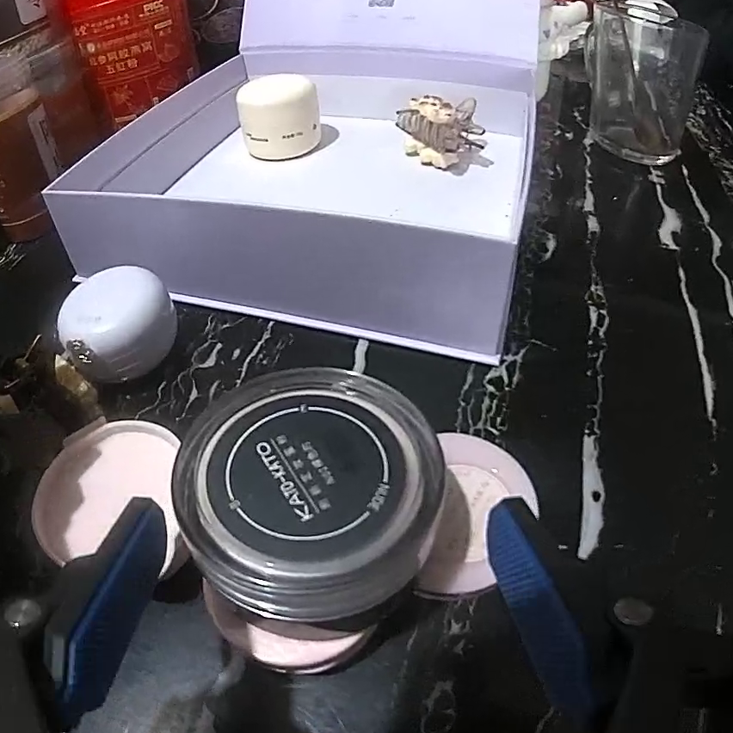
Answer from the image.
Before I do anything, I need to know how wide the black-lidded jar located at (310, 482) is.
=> Approximately 64 millimetres.
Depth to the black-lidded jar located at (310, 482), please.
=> Approximately 120 millimetres.
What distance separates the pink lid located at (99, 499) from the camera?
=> Approximately 158 millimetres.
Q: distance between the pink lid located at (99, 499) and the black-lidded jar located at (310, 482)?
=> Approximately 83 millimetres.
